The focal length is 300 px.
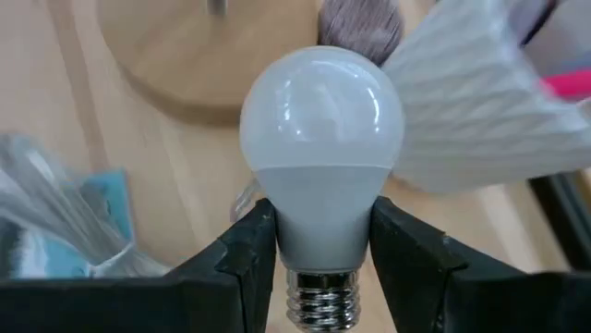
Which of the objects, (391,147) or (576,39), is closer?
(391,147)

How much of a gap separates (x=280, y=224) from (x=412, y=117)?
11.3 cm

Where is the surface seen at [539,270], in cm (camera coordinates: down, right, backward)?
(8.8, 20.2, -24.3)

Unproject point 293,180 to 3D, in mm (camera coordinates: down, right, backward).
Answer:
(5, 0, -88)

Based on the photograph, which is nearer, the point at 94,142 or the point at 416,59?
the point at 416,59

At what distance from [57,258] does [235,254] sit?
16.7 cm

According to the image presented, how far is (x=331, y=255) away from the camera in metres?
0.09

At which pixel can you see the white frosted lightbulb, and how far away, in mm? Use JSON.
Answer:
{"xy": [321, 139], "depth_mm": 83}

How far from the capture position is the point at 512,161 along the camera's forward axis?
152 mm

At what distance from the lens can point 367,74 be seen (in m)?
0.09

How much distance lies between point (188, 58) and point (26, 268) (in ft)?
0.51

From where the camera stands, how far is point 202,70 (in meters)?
0.20

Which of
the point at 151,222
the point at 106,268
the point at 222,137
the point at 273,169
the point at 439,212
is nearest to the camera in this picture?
the point at 273,169

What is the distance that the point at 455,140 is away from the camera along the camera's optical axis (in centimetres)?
15.6

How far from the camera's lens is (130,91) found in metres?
0.21

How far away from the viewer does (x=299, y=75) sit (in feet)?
0.29

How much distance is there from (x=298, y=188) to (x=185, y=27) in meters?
0.17

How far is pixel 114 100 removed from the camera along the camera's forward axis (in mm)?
204
